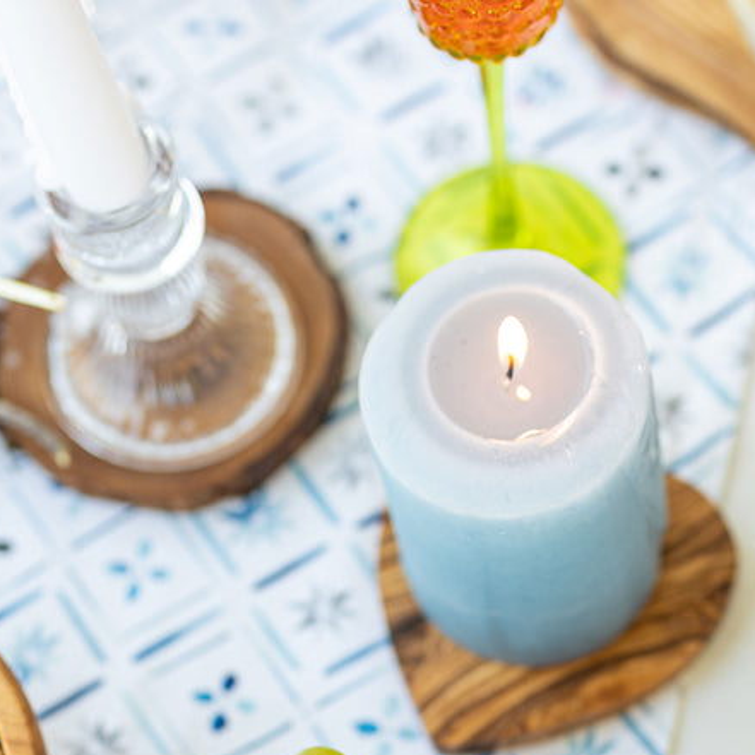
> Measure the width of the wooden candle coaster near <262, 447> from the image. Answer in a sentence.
It measures about 94 mm.
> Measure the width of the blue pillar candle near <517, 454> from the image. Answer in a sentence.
It measures about 59 mm.
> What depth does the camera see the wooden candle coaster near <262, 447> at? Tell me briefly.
Somewhere near 578 mm.
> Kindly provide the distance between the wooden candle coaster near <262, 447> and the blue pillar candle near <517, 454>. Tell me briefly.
Straight line: 121 mm.
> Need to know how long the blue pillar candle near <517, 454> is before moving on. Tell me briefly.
Maybe 88 mm.
